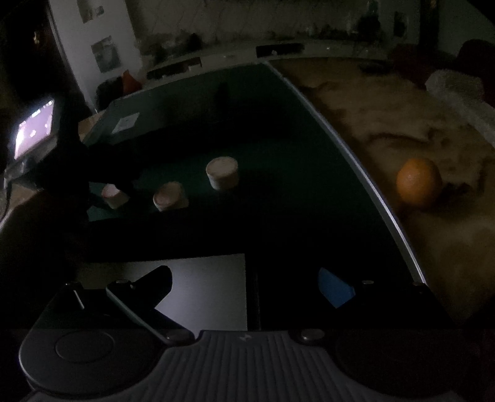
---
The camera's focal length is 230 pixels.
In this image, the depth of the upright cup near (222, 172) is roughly 11.0 in.
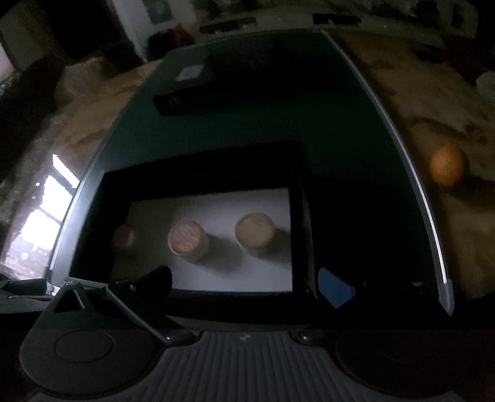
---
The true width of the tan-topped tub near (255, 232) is 1.6 in.
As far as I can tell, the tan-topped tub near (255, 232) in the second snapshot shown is 8.8 in from the camera.
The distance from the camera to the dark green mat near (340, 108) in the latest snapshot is 13.3 in.
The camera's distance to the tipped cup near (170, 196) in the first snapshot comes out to 10.4 in.
